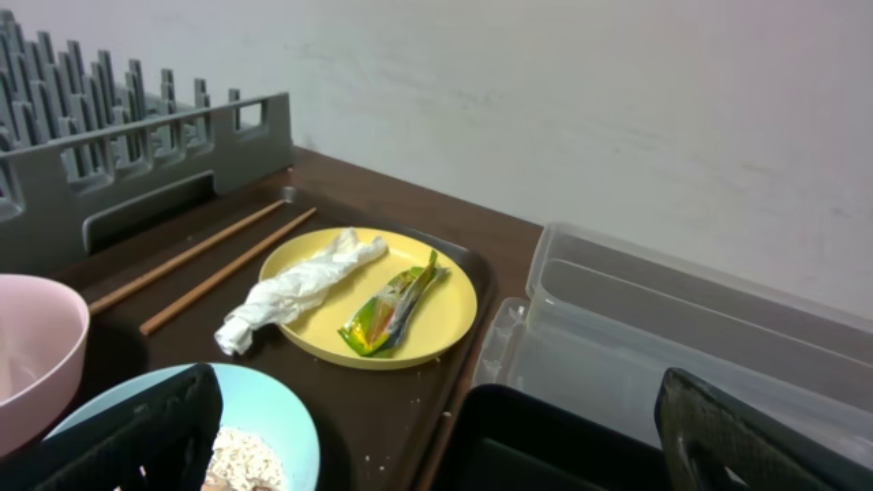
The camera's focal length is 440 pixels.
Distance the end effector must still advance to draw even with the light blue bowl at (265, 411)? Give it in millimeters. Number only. 114
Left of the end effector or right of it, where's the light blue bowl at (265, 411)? left
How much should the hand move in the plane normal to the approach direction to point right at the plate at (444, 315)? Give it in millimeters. right 8, then down 144
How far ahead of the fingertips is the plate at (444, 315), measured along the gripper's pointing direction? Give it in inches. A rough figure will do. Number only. 10
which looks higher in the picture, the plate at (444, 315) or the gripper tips the plate at (444, 315)
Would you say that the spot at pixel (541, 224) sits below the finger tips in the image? no
